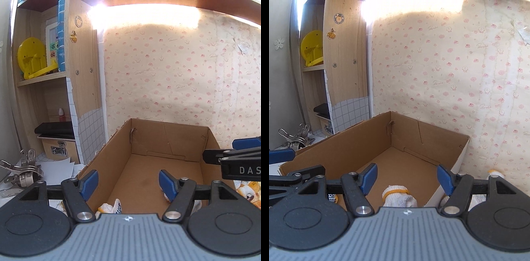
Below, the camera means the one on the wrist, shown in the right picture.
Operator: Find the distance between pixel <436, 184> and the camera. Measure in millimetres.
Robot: 335 mm
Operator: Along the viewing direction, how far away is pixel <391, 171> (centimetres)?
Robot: 37.5 cm
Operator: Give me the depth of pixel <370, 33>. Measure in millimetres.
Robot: 344 mm
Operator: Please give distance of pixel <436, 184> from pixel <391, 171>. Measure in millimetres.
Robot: 119 mm
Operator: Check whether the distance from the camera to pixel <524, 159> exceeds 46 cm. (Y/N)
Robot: N
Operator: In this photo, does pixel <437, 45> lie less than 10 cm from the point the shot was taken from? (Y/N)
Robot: N
